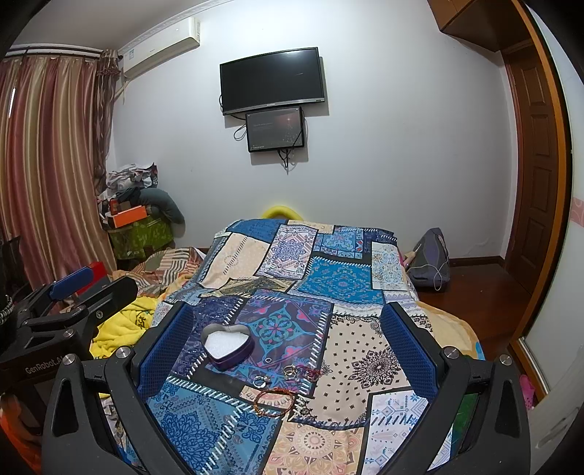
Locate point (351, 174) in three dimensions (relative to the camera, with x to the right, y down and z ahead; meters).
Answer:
(0.466, -0.475, 1.487)

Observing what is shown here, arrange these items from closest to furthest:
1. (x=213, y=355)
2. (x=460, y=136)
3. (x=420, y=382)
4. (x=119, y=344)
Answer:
(x=420, y=382), (x=213, y=355), (x=119, y=344), (x=460, y=136)

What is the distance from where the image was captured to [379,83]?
118.9 centimetres

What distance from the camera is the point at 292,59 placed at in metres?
1.174

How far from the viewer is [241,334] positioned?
1.357ft

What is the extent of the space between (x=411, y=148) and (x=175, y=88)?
1.951m

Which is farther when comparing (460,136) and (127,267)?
(127,267)

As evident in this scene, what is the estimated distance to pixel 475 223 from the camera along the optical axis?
1.391 meters

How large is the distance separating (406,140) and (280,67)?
1.023 m

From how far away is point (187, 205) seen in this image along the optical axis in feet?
5.917

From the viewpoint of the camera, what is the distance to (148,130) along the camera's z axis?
1.606 meters

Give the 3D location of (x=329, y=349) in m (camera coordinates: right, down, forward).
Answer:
(0.084, 0.204, 0.386)

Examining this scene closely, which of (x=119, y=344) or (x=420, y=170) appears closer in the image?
(x=119, y=344)

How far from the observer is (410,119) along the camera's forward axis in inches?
48.82

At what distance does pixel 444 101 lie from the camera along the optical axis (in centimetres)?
111.1

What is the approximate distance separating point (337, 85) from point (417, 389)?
168.2 centimetres

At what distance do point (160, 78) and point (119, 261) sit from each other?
1.709 meters
